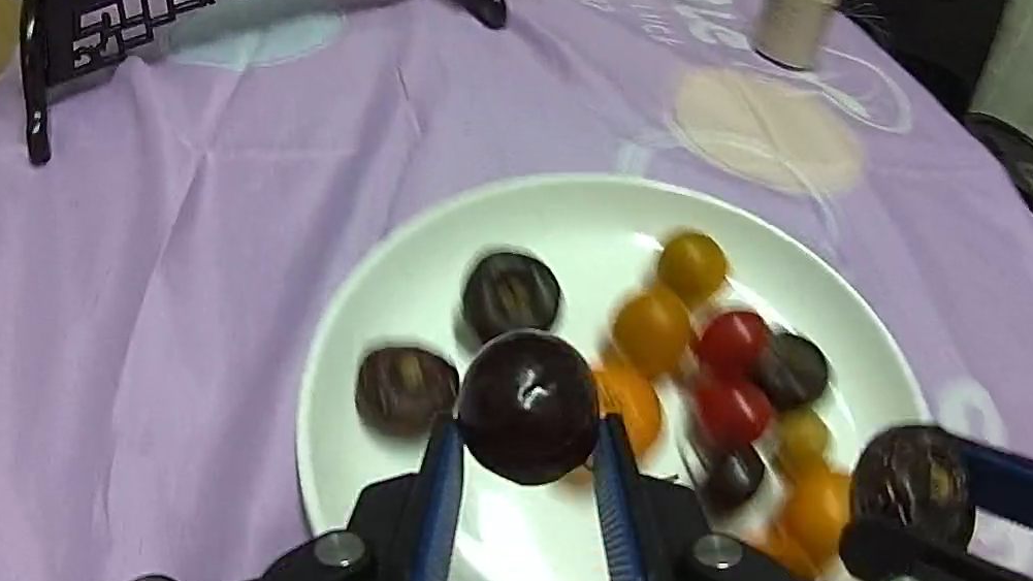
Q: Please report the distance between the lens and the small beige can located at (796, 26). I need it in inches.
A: 19.4in
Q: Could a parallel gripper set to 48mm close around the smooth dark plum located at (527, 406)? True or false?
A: true
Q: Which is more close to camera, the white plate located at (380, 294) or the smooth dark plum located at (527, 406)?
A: the smooth dark plum
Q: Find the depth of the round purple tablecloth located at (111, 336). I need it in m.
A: 0.248m
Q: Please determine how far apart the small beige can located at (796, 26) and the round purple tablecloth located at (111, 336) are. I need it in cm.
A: 55.1cm
